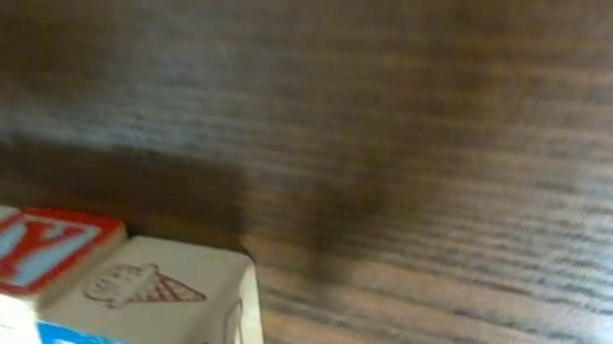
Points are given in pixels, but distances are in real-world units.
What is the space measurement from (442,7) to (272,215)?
4.9 cm

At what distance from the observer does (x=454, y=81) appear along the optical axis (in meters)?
0.084

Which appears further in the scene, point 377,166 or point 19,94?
point 19,94

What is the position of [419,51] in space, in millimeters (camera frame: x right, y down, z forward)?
(17, -18, 84)

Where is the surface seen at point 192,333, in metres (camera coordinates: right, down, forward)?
(-0.019, 0.027, 0.089)

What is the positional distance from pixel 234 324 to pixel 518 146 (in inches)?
2.35

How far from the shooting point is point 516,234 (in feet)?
0.296

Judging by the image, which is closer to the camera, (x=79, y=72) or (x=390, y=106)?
(x=390, y=106)

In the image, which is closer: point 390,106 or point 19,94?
point 390,106

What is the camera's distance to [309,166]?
0.099 metres

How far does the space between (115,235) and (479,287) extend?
0.073 metres

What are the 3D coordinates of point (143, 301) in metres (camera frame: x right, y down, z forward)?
(-0.029, 0.023, 0.096)

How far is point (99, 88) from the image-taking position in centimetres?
11.0

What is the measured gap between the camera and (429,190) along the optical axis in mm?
93

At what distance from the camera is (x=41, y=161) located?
4.90 inches

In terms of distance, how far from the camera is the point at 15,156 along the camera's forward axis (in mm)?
127

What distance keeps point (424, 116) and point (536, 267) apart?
3.2 cm

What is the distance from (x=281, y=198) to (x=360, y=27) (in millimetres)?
36

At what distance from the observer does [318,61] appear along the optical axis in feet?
0.298

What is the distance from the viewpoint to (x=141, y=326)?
90 millimetres

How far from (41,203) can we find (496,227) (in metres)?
0.104
